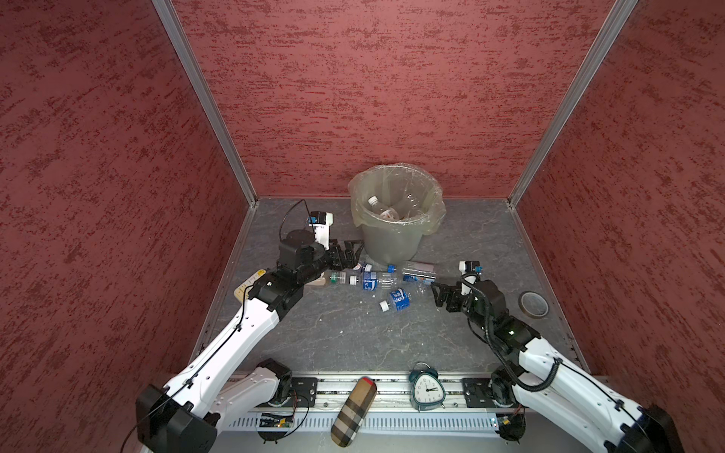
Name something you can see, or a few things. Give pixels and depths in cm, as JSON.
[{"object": "red cap clear bottle", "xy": [409, 205], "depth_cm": 96.5}, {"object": "clear plastic bin liner", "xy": [395, 192], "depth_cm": 101.4}, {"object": "grey mesh waste bin", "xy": [394, 206], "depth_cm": 103.0}]
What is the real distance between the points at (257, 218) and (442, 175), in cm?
81.3
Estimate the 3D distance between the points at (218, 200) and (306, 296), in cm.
49.1
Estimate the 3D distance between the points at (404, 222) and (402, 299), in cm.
26.6
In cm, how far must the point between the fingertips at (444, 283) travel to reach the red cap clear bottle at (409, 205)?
29.3
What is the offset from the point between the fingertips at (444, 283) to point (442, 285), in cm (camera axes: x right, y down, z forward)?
-3.2, -1.3, -9.6
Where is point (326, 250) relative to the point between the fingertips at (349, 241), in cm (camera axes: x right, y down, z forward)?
-4.6, 1.6, -9.6
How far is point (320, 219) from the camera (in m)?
0.64
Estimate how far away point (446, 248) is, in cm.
108.1
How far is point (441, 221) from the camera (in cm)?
86.3
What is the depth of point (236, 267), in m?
1.04
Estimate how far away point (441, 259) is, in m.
1.04
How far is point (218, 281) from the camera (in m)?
1.03
